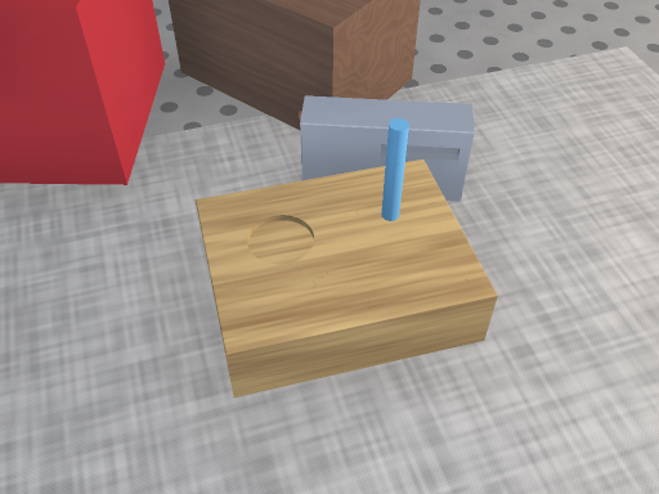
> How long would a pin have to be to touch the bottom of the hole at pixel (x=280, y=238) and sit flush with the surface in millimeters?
3mm
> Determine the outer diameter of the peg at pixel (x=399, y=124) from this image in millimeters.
7mm
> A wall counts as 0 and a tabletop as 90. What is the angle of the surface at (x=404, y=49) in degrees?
0 degrees
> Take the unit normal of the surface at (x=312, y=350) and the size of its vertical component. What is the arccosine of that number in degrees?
90 degrees
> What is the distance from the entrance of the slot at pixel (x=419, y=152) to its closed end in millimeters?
4mm
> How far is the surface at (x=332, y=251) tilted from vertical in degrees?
90 degrees
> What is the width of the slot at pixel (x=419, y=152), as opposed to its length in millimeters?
7mm
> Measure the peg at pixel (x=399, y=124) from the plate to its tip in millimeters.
46mm
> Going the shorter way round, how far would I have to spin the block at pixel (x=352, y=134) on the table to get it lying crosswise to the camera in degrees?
5 degrees
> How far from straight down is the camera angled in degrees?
42 degrees
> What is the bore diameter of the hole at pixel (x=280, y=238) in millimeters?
27mm
